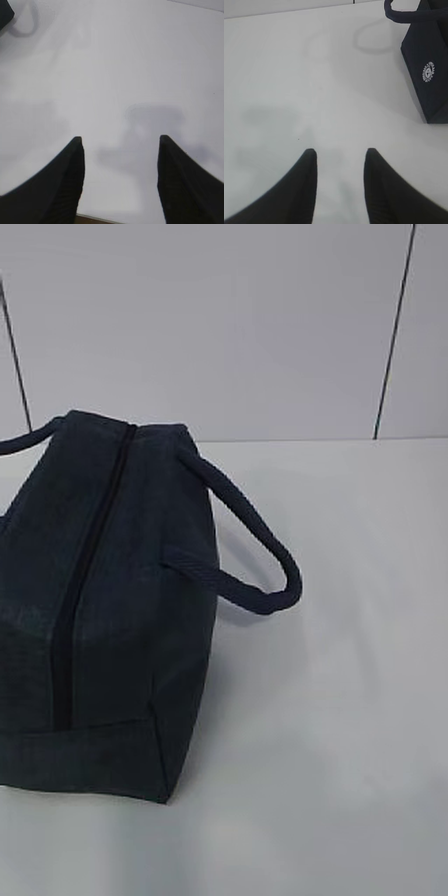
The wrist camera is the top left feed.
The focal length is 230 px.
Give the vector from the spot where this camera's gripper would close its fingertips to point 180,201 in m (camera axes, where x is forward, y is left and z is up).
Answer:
(-0.044, -0.019, -0.009)

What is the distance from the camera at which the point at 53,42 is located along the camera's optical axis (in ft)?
1.66

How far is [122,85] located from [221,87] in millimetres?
211

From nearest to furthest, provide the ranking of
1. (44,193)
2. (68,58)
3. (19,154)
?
1. (44,193)
2. (19,154)
3. (68,58)

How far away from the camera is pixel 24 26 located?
1.726 ft

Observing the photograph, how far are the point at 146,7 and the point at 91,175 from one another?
0.47 meters

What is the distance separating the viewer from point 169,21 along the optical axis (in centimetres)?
58.5

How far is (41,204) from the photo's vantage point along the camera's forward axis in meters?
0.07

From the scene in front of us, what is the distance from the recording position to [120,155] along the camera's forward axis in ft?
1.22

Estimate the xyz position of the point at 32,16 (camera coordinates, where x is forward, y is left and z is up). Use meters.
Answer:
(0.548, 0.188, 0.226)

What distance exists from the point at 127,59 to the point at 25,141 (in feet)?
0.87

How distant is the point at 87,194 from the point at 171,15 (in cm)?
49.8

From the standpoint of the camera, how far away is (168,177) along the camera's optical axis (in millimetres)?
95

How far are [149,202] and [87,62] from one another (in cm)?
29.6

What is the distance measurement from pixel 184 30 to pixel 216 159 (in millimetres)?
342

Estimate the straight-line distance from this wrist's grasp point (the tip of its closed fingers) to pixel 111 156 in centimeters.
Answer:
25.3

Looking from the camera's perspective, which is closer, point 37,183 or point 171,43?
point 37,183

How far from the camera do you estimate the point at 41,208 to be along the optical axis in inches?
2.48

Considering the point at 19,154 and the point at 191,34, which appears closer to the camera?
the point at 19,154

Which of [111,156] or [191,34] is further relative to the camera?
[191,34]

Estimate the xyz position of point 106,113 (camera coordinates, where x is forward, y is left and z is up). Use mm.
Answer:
(414, 10, -2)

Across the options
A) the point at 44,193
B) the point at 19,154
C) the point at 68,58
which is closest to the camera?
the point at 44,193

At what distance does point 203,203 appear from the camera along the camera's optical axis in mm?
64

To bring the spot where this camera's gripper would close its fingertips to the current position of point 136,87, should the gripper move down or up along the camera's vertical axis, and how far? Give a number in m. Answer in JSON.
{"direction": "up", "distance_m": 0.069}

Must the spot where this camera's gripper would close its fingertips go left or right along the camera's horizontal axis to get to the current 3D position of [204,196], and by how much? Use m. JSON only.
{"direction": "right", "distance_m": 0.023}

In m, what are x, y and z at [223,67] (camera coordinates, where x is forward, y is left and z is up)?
(0.506, -0.252, 0.101)

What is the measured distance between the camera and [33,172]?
0.35 meters
